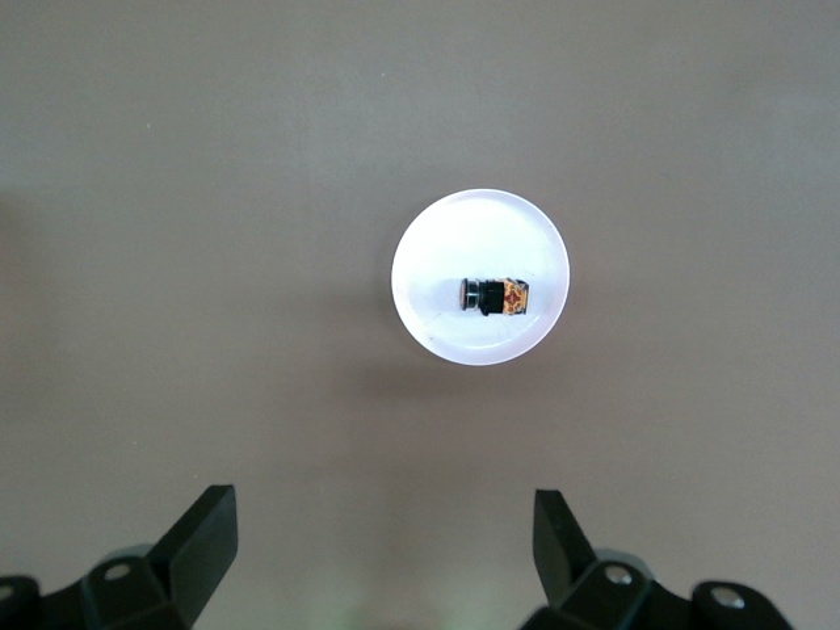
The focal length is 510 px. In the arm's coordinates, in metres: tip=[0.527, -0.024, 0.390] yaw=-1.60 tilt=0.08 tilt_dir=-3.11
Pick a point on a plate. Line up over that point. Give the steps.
Plate: at (482, 232)
Where the gripper would land: (407, 303)
Error right in the picture ~ 0.080 m
Error up in the picture ~ 0.071 m
Picture right, in the arm's axes = (cos(yaw), sin(yaw)) = (cos(-1.60), sin(-1.60)) = (-0.029, -1.000)
Picture up, in the arm's axes = (-sin(yaw), cos(yaw)) = (1.000, -0.029)
Move = error right * picture right + error up * picture up = 0.080 * (-0.029, -1.000) + 0.071 * (1.000, -0.029) = (0.069, -0.082) m
New position = tip + move = (0.527, -0.024) + (0.069, -0.082) = (0.596, -0.106) m
Distance to move = sqrt(0.069**2 + (-0.082)**2) = 0.107 m
Lined up to begin with (within 0.02 m)? 0.107 >= 0.02, so no
